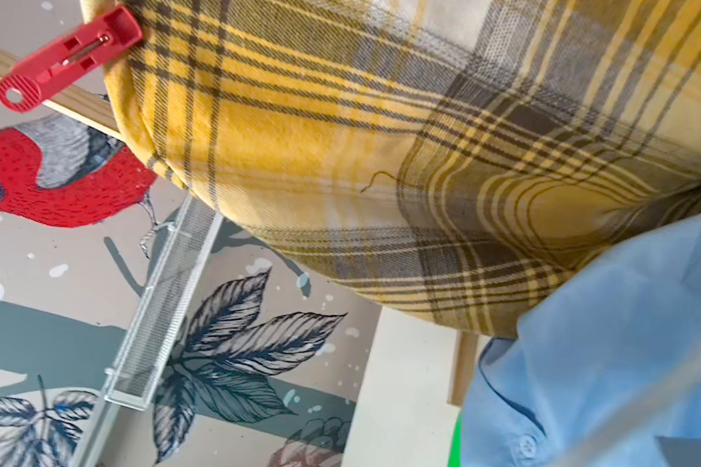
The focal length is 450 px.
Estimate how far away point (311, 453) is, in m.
0.795
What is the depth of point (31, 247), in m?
0.643
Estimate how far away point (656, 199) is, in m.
0.257
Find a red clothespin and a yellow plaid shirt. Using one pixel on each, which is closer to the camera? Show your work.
Red clothespin: at (44, 73), depth ≈ 16.8 cm
Yellow plaid shirt: at (454, 73), depth ≈ 19.7 cm
Compare the depths: 16.8 < 19.7
Closer: red clothespin
